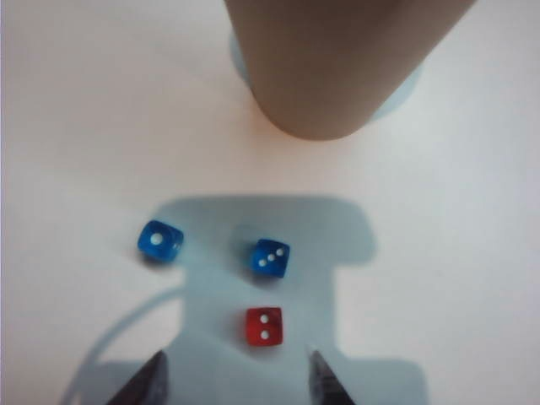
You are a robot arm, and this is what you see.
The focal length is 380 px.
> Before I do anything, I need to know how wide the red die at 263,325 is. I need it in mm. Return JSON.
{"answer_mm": 12}
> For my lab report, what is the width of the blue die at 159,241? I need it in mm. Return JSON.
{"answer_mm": 14}
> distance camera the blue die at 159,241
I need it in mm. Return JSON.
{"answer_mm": 130}
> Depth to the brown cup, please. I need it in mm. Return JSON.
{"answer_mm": 96}
